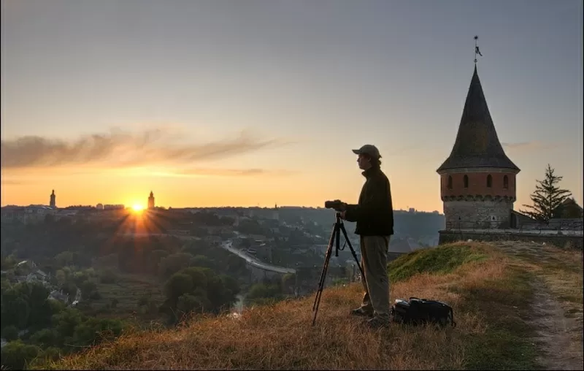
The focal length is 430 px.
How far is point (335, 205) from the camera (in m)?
6.109
